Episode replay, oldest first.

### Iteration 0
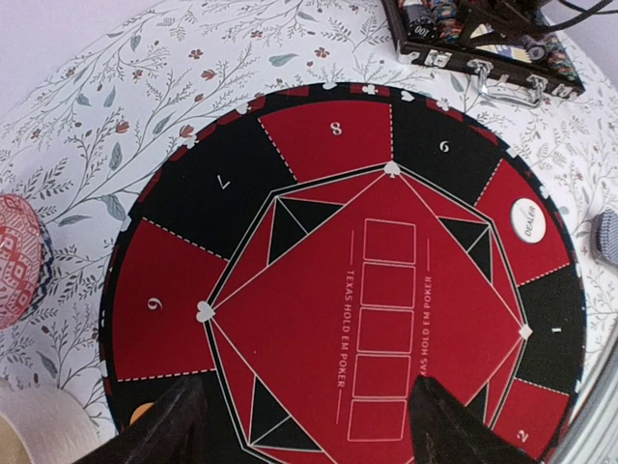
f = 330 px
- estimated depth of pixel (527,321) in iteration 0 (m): 0.256

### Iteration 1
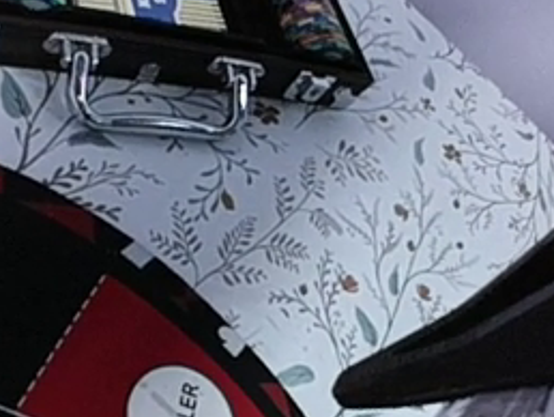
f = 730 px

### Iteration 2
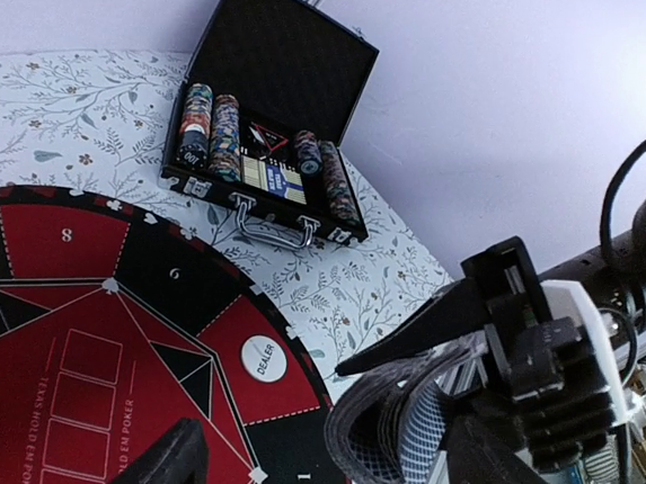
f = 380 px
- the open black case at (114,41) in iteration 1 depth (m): 0.361
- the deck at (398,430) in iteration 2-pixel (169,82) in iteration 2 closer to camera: deck at (398,430) in iteration 2
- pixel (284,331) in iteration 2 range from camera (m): 0.386
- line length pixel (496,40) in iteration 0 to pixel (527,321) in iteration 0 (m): 0.288
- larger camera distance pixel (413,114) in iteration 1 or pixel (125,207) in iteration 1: pixel (413,114) in iteration 1
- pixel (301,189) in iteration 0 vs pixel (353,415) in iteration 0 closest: pixel (353,415) in iteration 0
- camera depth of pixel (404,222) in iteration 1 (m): 0.452
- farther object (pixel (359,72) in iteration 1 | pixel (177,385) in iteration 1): pixel (359,72) in iteration 1
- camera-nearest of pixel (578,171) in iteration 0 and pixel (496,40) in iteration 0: pixel (496,40) in iteration 0
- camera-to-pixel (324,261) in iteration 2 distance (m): 0.503
